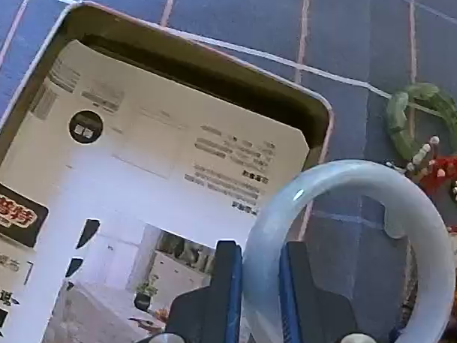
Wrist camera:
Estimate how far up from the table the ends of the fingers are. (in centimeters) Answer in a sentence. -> The drop is 11.3cm.
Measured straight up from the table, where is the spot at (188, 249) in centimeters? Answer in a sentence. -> It's 0.0cm up.
